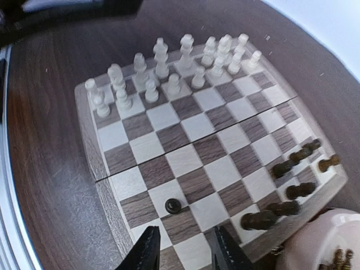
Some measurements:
To land the fingertips on the pink bowl @ 314,230, translate the gripper 5.6 inches to the right, 2.9 inches down and 1.5 inches forward.
